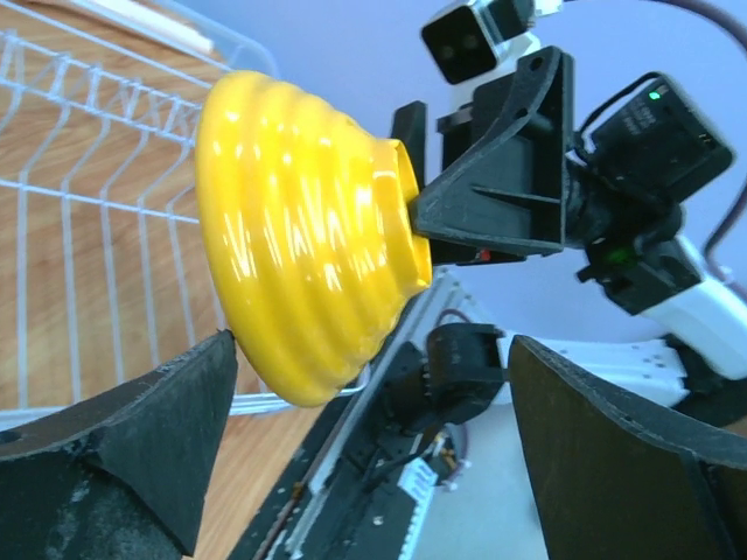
the yellow bowl overall length = 112mm
the yellow bowl depth estimate = 161mm
